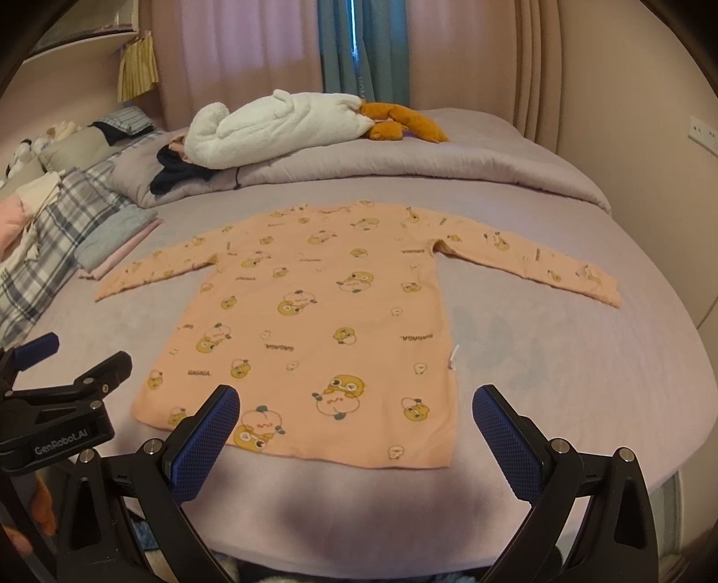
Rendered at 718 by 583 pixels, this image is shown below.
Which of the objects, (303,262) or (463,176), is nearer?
(303,262)

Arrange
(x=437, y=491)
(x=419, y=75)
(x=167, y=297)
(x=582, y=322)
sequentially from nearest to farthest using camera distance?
(x=437, y=491) → (x=582, y=322) → (x=167, y=297) → (x=419, y=75)

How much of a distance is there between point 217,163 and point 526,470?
0.814 m

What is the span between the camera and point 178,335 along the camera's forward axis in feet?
0.991

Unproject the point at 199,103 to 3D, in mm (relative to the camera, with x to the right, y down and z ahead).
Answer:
(-879, -1060, 1089)

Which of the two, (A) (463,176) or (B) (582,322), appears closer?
(B) (582,322)

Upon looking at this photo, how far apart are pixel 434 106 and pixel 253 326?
133.4 cm

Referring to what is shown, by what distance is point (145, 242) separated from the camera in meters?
0.543

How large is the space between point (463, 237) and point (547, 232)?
0.662ft

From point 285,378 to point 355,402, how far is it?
74 mm

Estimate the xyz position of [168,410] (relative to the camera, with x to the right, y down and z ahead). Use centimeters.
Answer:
(-20.2, 12.3, 22.3)

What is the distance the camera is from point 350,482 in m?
0.178

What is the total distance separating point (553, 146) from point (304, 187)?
1.395 m

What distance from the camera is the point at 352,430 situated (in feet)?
0.693

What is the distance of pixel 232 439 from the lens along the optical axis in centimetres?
20.5

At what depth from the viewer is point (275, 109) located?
0.582 meters

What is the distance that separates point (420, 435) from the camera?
203mm

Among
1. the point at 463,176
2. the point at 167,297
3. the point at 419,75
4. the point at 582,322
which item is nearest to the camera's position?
the point at 582,322

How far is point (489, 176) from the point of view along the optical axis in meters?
0.595

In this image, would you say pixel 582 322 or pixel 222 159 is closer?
pixel 582 322

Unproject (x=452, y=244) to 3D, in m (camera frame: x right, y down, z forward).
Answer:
(0.143, -0.074, 0.404)

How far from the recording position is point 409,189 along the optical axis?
1.911 ft

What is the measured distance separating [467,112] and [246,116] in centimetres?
95.6
